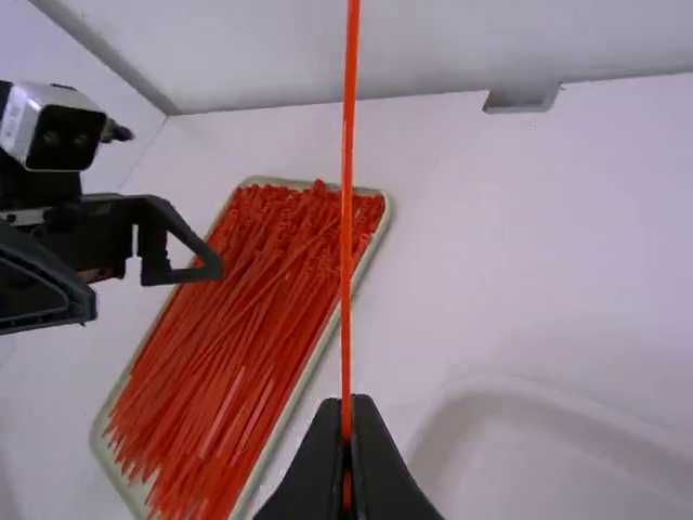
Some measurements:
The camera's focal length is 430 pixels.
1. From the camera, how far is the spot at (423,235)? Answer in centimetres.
37.4 centimetres.
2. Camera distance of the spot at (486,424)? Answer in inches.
10.4 inches.
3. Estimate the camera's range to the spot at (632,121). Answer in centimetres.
31.8 centimetres.
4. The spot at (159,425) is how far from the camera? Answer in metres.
0.433 metres.
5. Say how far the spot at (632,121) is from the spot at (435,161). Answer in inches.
6.3 inches.
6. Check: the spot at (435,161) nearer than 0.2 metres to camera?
No.
